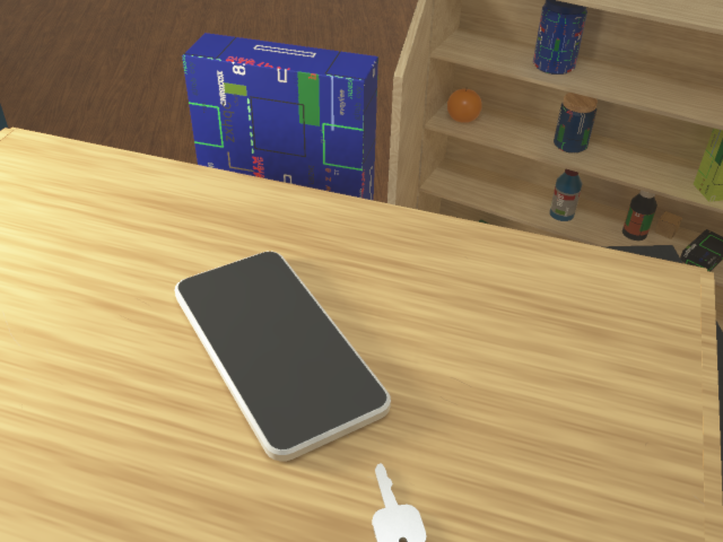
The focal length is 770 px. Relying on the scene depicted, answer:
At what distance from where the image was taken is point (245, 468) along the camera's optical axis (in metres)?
0.37

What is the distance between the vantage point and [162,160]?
572 millimetres

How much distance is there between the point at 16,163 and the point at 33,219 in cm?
7.6

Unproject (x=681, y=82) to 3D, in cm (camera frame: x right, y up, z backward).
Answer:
(63.2, 37.1, -152.0)

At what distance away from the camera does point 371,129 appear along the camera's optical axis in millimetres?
761

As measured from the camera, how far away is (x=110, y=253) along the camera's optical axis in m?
0.49

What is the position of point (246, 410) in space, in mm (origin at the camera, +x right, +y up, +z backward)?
(-58, -70, -389)

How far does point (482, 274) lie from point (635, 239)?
4.305 feet

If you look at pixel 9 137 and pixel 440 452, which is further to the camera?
pixel 9 137

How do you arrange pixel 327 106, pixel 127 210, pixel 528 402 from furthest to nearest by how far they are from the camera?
pixel 327 106
pixel 127 210
pixel 528 402

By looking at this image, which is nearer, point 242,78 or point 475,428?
point 475,428

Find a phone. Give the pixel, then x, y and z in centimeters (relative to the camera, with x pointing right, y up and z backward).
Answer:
(280, 355), at (-4.4, -4.6, -41.7)

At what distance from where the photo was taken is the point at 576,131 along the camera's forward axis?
1.59m

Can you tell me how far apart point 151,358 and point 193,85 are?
0.40 metres

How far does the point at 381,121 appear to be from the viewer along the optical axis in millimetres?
2730

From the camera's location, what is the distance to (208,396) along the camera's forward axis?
0.41m

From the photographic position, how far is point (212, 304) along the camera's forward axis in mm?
446

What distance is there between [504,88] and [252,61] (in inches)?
44.18
